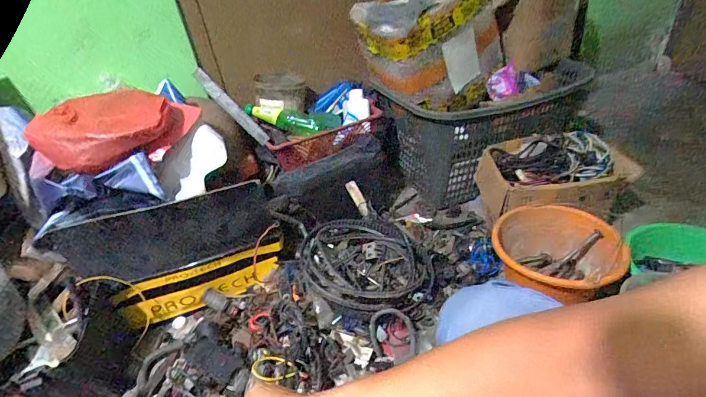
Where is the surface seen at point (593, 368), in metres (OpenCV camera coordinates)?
(0.172, 0.122, 0.276)

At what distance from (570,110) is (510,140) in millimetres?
215

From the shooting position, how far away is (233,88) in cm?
108.1

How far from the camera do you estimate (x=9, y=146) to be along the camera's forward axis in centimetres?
71.5

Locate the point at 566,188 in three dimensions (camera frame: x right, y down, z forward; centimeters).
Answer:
(50.4, -2.4, 90.7)

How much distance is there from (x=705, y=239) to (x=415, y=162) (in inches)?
27.68

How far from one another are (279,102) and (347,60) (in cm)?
26.6

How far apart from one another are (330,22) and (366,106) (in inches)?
9.65

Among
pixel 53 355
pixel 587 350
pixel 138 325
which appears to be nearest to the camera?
pixel 587 350

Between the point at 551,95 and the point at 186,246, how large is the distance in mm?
1009

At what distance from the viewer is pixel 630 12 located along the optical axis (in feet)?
3.632

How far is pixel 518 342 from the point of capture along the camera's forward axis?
1.017 ft

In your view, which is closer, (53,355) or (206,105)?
(53,355)

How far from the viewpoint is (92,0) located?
0.857 meters

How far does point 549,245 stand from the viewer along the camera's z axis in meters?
0.947

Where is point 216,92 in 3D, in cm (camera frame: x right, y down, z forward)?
(-32.4, -25.1, 90.9)

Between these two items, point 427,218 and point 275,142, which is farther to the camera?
point 427,218

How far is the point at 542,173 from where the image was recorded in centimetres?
100.1

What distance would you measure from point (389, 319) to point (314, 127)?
1.771 feet

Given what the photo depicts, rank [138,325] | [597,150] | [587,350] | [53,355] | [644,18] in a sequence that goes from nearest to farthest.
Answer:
[587,350]
[53,355]
[138,325]
[597,150]
[644,18]

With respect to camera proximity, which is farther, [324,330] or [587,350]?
[324,330]

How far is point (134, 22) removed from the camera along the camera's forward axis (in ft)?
2.925

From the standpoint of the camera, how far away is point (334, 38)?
1086 mm
